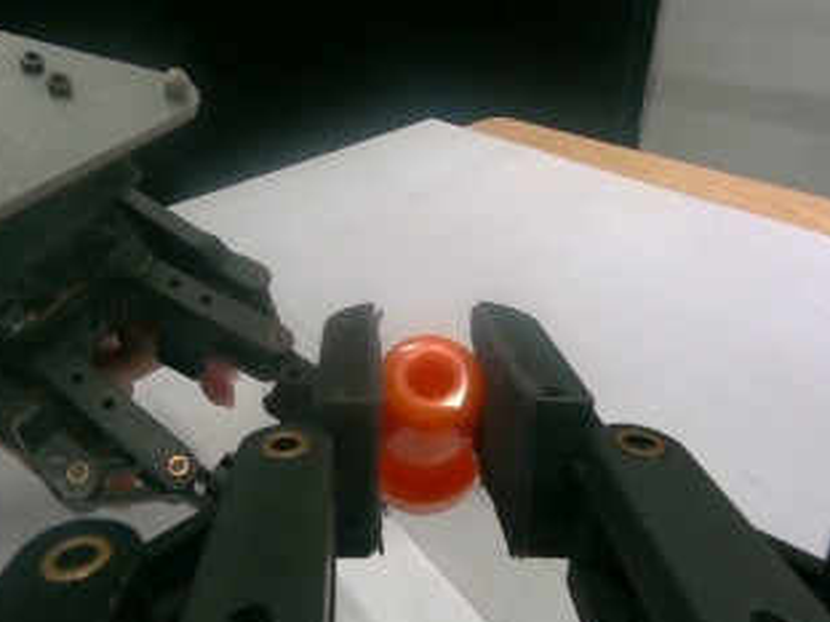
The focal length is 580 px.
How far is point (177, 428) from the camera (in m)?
0.29
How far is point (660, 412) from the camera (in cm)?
26.0
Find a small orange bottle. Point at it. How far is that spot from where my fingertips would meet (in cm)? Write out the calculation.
Where the fingertips would meet: pixel (421, 353), depth: about 11.2 cm
Small orange bottle: pixel (431, 412), depth: about 8.9 cm
Ahead = object depth - fingertip depth = 8.9 - 11.2 = -2.3 cm
Right of the fingertips: about 0.0 cm
Down from the fingertips: about 0.8 cm
Straight-line distance = sqrt(ahead^2 + right^2 + down^2) = sqrt((-2.3)^2 + 0.0^2 + 0.8^2) = 2.4 cm
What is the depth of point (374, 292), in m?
0.37
